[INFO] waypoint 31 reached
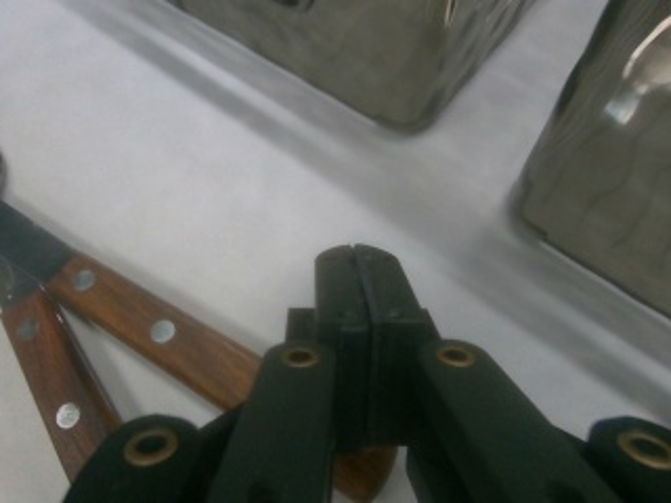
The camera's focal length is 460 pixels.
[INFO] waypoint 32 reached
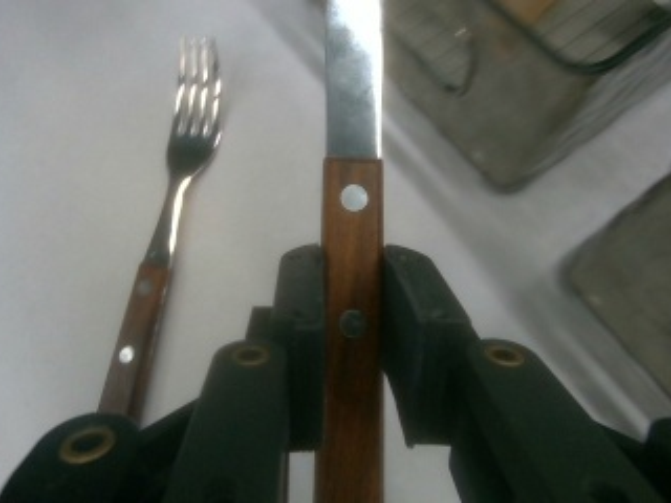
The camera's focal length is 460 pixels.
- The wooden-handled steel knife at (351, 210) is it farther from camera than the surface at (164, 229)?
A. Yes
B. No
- B
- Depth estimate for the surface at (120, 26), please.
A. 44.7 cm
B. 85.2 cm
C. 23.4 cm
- C
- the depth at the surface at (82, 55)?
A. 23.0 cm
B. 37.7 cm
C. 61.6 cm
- A
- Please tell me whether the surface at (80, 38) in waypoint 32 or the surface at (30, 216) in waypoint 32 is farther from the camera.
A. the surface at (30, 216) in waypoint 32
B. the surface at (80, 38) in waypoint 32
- B
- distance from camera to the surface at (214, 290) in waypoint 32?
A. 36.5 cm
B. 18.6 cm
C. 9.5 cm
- B
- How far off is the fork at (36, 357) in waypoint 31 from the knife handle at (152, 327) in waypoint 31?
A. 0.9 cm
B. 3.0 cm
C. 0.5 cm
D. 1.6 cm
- B
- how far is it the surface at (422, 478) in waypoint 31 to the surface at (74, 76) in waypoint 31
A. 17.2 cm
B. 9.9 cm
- A
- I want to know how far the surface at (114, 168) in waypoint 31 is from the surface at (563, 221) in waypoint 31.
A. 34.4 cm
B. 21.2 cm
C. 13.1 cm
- C
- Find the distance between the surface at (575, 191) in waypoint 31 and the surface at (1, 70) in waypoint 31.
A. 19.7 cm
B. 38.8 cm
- A
